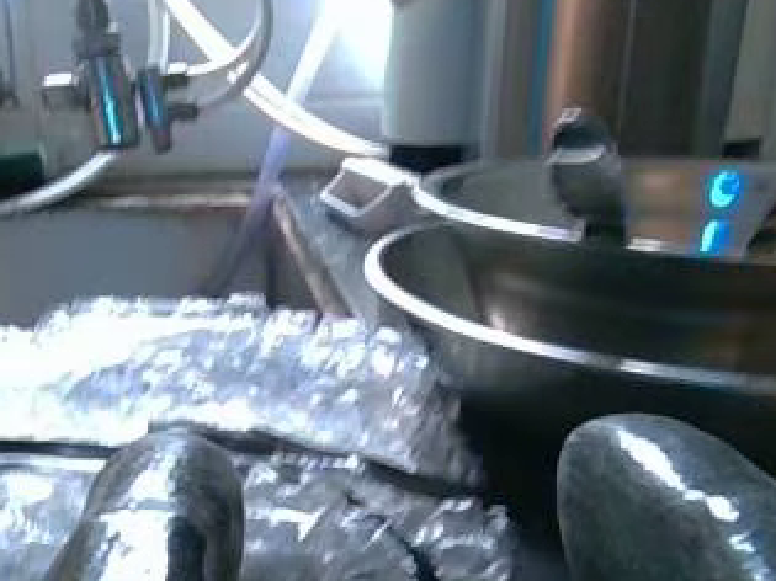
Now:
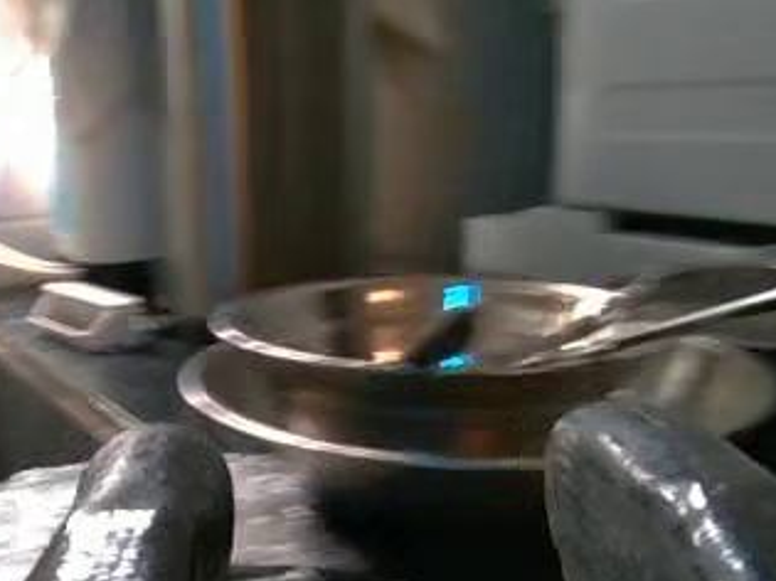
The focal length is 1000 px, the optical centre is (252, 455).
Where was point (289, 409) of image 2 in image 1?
[463, 289]
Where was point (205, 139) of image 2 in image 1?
out of view
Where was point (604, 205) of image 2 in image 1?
out of view
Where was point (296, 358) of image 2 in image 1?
[472, 224]
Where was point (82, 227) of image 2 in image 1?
[396, 100]
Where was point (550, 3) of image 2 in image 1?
out of view
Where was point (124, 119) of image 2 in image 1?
out of view
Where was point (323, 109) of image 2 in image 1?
out of view
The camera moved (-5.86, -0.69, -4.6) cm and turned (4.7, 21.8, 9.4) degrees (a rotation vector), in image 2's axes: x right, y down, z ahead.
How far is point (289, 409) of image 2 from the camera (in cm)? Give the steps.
Same point in image 1: (463, 289)
Lens distortion: small
Corrected for the turn = (463, 289) rotated by (-4.7, -21.8, -9.4) degrees = (56, 373)
Shift in x = 56 - 289 = -233 px
Pixels from centre = 56 - 252 = -196 px
Depth = (focal length * move right - pixels from centre * move ahead) / shift = (1000 * (-5.86) - (-196) * (-4.6)) / (-233) = (-5860 - 901.6) / (-233) = -6761.6 / (-233) = 29.0 cm
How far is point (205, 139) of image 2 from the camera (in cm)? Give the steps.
Same point in image 1: out of view, so can't triangulate
Estimated depth: about 48.8 cm
